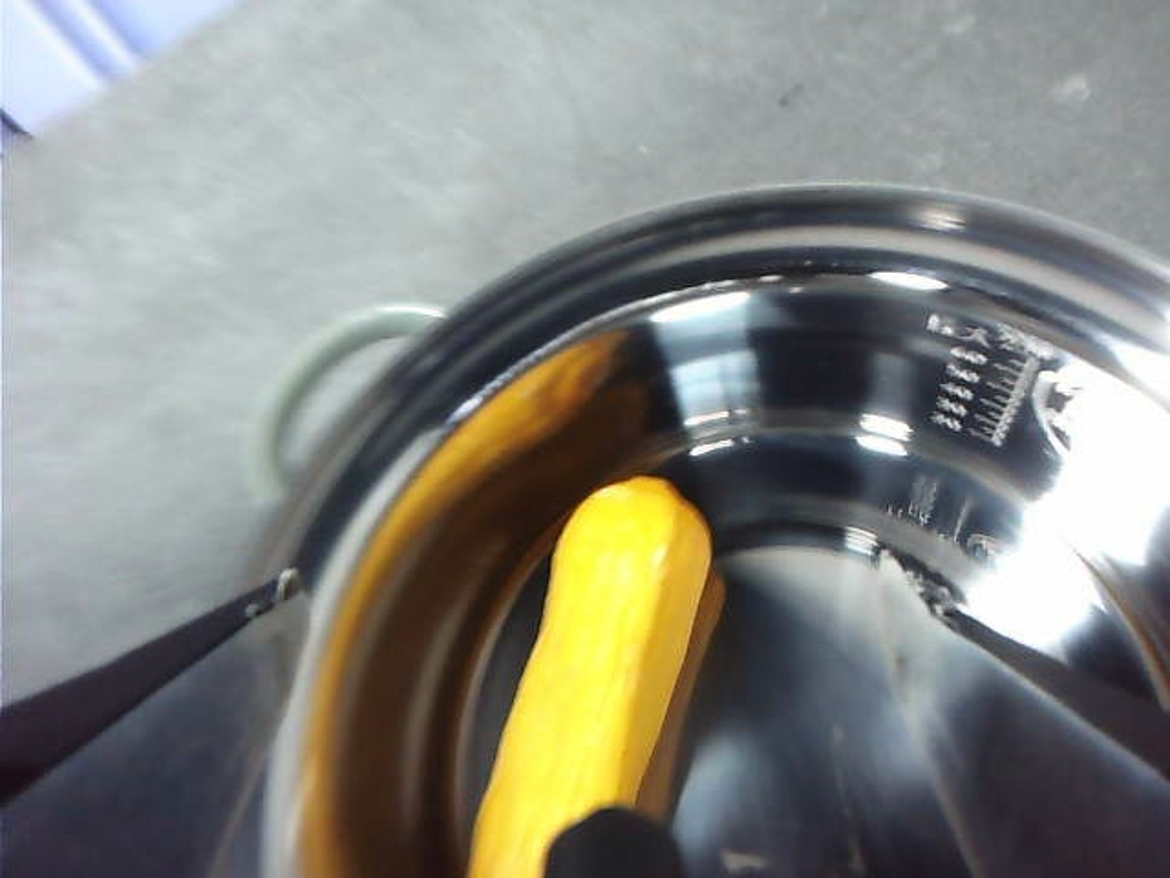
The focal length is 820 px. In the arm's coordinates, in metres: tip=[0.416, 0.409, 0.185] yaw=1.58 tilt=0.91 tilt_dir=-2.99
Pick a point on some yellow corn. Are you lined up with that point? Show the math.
Yellow corn: pixel (613, 661)
Where the gripper would land if it went straight down: (658, 715)
Offset right in the image ≈ -0.010 m
Offset up in the image ≈ 0.012 m
Image right, in the arm's axes = (cos(yaw), sin(yaw)) = (cos(1.58), sin(1.58)) = (-0.009, 1.000)
Image up, in the arm's axes = (-sin(yaw), cos(yaw)) = (-1.000, -0.009)
Move = offset right * image right + offset up * image up = -0.010 * (-0.009, 1.000) + 0.012 * (-1.000, -0.009) = (-0.012, -0.010) m
Target = tip + move = (0.416, 0.409) + (-0.012, -0.010) = (0.404, 0.399) m
Distance to move = sqrt((-0.012)^2 + (-0.010)^2) = 0.016 m
Lined up (within 0.02 m)? 0.016 < 0.02, so yes
